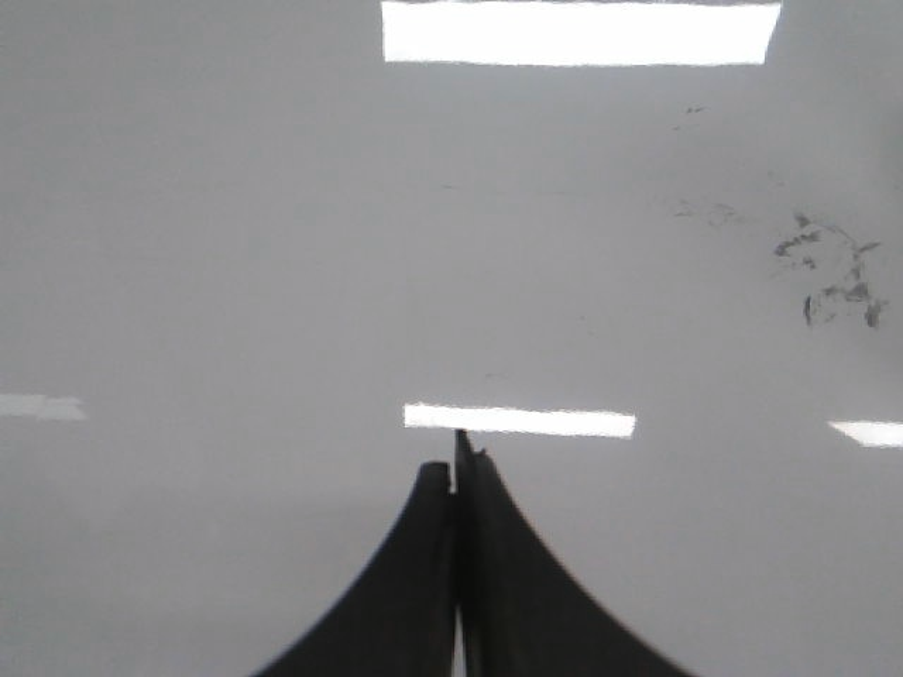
the white bar located at [505, 34] horizontal offset from tool tip: 1 inch right.
the white bar located at [505, 34] depth (from camera): 15 inches.
